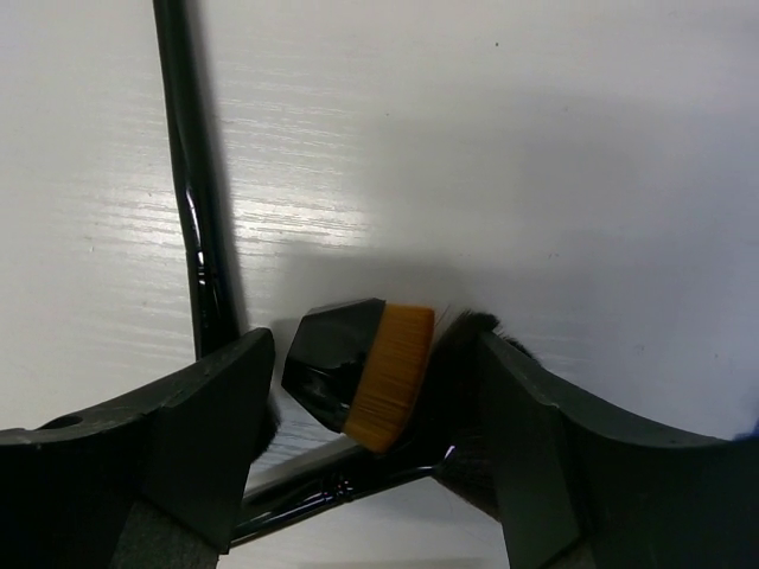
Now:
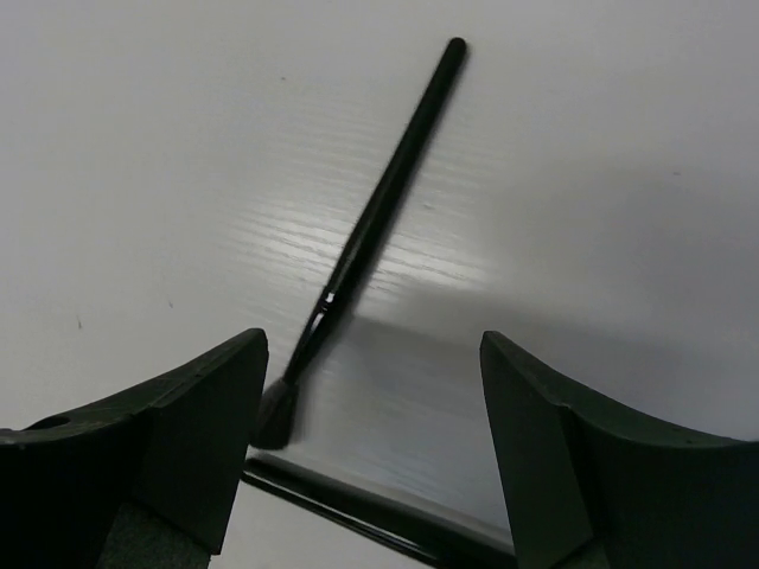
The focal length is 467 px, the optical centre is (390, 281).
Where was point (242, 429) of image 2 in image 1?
on the gripper
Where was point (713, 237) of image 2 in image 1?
[543, 111]
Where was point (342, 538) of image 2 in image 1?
hidden
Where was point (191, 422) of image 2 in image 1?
on the gripper
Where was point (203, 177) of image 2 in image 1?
out of view
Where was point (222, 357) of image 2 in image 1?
on the gripper
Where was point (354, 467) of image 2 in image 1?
hidden
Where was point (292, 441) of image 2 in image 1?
hidden
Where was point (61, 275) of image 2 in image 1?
out of view
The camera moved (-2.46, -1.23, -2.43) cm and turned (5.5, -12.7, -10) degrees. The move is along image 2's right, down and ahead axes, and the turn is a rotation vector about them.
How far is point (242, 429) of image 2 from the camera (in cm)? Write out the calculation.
Match in image 1: it moves with the camera, so can't triangulate
Depth ~ 12.7 cm
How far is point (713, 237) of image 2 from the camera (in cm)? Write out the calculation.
Match in image 1: (543, 111)
Lens distortion: small
Without the rotation = (543, 111) rotated by (-5.5, 12.7, 10) degrees = (689, 185)
Shift in y = 185 - 237 = -52 px
Pixels from centre = 185 - 281 = -96 px
Depth = (focal length * move down - pixels from centre * move ahead) / shift = (467 * (-1.23) - (-96) * (-2.43)) / (-52) = (-574.41 - 233.28) / (-52) = -807.69 / (-52) = 15.5 cm
